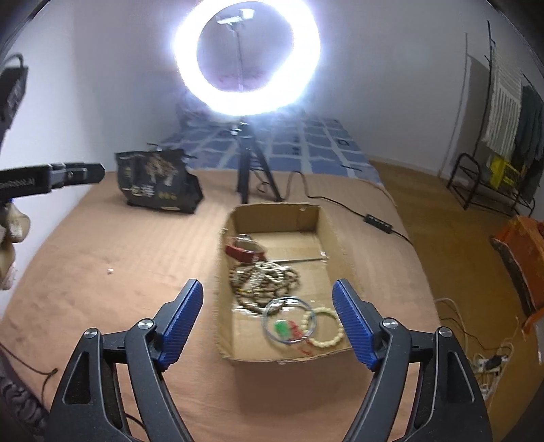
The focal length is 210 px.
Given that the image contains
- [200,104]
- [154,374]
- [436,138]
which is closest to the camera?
[154,374]

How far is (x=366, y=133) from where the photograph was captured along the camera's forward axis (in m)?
1.439

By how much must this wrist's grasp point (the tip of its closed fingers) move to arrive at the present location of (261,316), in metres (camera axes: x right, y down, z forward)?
(-0.009, 0.089, 0.143)

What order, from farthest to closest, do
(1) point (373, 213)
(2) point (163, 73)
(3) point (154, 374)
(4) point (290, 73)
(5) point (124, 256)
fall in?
(2) point (163, 73), (1) point (373, 213), (5) point (124, 256), (4) point (290, 73), (3) point (154, 374)

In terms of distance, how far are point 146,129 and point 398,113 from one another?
1760mm

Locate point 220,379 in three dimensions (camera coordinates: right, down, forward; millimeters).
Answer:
(-59, 193, 207)

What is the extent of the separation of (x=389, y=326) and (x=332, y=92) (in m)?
1.642

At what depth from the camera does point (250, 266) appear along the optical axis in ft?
1.109

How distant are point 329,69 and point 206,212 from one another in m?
1.428

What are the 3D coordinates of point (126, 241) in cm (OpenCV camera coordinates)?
(-30.9, 3.4, 38.4)

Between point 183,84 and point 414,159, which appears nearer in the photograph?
point 183,84

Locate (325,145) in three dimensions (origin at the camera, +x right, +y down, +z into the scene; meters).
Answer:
(0.263, -0.364, 0.871)

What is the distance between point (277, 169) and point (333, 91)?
44.16 inches

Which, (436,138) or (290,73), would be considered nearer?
(290,73)

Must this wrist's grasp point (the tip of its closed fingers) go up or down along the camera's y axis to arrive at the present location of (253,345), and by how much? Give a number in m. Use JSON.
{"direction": "down", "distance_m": 0.119}

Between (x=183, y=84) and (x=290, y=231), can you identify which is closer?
(x=290, y=231)

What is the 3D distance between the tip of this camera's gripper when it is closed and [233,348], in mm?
168

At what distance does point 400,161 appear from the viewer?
152.4 centimetres

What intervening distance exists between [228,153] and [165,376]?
0.736 meters

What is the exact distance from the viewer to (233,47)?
263 millimetres

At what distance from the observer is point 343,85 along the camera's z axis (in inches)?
47.98

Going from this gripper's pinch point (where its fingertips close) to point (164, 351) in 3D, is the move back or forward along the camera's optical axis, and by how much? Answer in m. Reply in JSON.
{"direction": "back", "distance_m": 0.068}

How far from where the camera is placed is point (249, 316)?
0.889 feet

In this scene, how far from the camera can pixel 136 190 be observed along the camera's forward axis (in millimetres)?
448

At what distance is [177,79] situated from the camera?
3.061 ft

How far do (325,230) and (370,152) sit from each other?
1.538 meters

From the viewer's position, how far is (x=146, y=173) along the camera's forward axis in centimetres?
42.5
